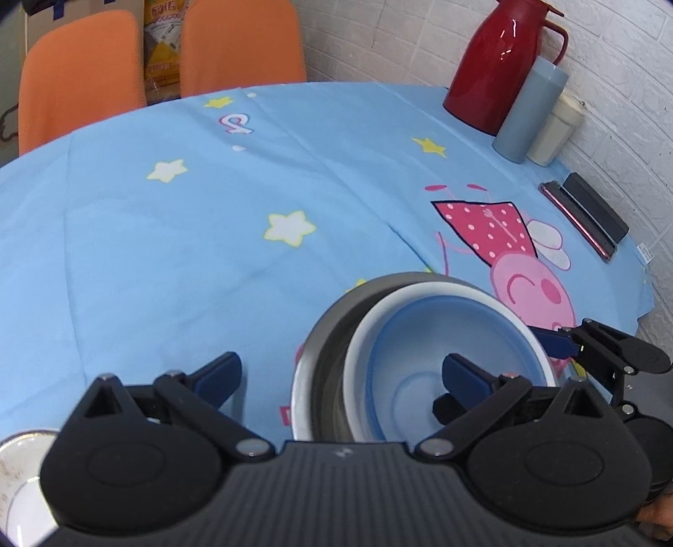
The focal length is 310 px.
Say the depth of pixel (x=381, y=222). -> 25.0 cm
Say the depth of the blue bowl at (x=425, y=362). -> 15.7 cm
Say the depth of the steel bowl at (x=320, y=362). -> 12.2 cm
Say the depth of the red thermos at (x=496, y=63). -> 38.9 cm
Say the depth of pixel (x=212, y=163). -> 25.1 cm
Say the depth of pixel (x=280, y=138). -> 30.0 cm
